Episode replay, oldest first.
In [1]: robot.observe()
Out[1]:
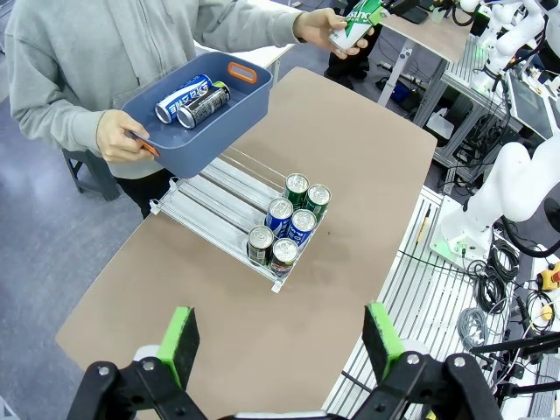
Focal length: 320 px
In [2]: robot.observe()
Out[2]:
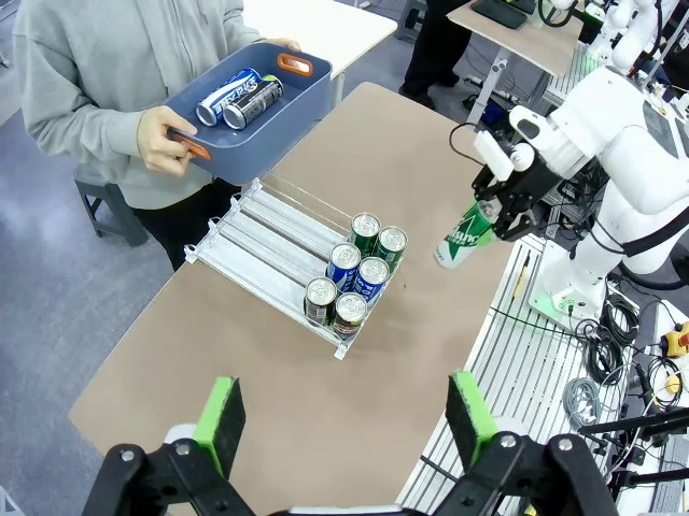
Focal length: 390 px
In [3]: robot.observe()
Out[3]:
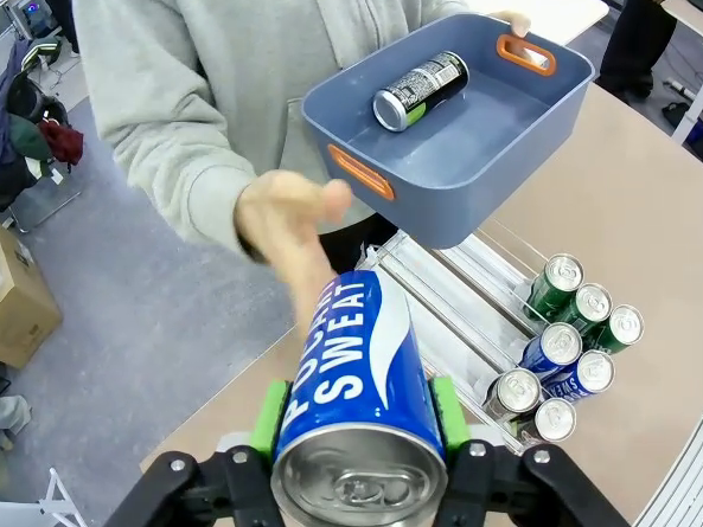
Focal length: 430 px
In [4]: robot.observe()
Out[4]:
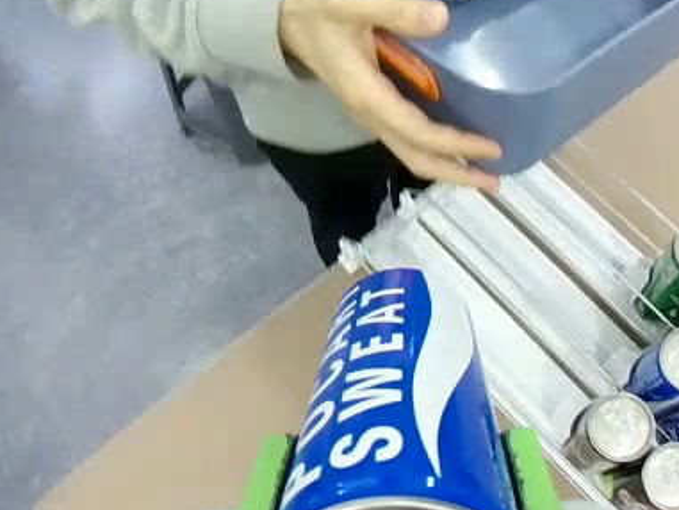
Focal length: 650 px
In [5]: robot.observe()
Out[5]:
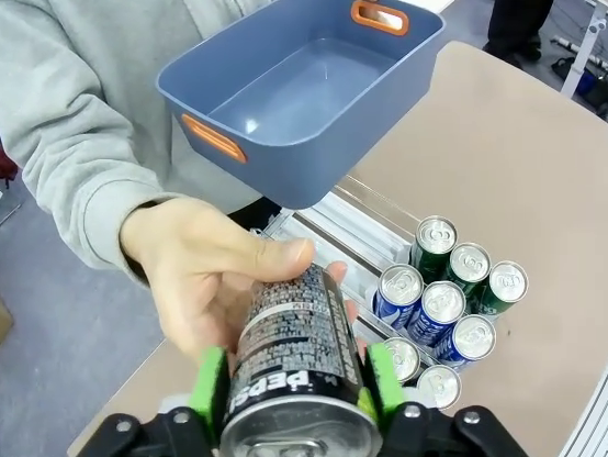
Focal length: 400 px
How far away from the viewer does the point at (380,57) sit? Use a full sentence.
Along the camera's viewing axis, the point at (380,57) is 18.5 in out.
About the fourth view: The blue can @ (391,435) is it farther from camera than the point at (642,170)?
no
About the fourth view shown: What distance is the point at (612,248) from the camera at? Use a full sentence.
The camera is separated from the point at (612,248) by 23.8 in.
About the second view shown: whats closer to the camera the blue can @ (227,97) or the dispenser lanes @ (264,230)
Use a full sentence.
Of the dispenser lanes @ (264,230) and the blue can @ (227,97), the one nearer the lens is the blue can.
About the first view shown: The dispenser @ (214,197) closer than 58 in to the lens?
yes
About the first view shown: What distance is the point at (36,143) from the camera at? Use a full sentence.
From where the picture was taken, the point at (36,143) is about 72.4 in away.
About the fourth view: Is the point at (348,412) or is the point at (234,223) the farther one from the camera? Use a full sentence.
Comparing the point at (348,412) with the point at (234,223), the object at greater depth is the point at (234,223).
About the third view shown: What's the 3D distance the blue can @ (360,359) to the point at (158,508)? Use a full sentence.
The blue can @ (360,359) and the point at (158,508) are 2.8 in apart.
